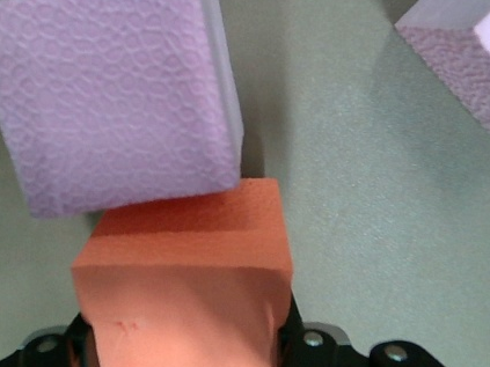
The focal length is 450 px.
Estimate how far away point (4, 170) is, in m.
0.187
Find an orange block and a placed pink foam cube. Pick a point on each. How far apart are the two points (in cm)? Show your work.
Orange block: pixel (183, 279), depth ≈ 11.6 cm
Placed pink foam cube: pixel (109, 80), depth ≈ 11.5 cm
Offset across the image ≈ 5.5 cm
Depth offset = 11.6 - 11.5 = 0.1 cm
Total distance = √(offset across the image² + depth offset²) = √(5.5² + 0.1²) = 5.5 cm
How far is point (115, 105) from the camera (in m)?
0.116
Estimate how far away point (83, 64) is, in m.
0.114
